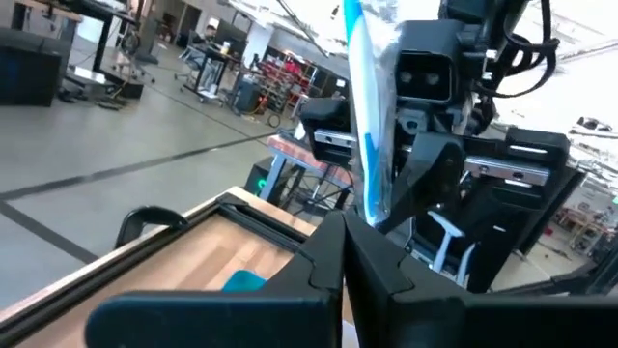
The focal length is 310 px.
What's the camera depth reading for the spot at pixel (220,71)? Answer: 5.16 meters.
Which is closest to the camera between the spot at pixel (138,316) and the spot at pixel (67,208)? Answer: The spot at pixel (138,316).
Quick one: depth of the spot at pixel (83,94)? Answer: 3.46 meters.
